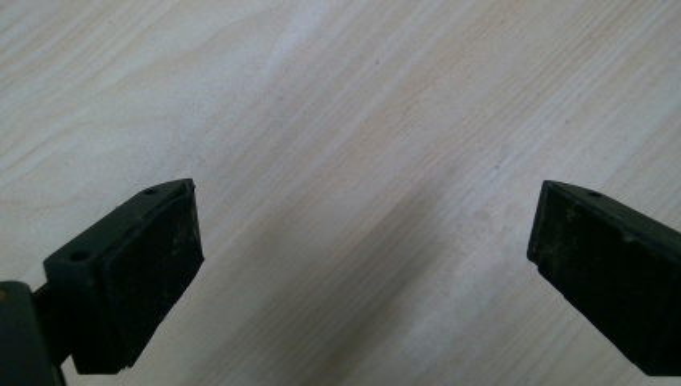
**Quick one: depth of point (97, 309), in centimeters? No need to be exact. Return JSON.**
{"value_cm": 6}

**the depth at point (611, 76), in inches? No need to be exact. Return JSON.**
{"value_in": 6}

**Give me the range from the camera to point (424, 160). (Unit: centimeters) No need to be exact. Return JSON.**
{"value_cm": 14}

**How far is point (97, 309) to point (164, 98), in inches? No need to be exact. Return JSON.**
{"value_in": 4}

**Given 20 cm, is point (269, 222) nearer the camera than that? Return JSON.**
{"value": true}

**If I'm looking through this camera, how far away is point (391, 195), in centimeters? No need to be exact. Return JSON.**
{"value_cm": 13}

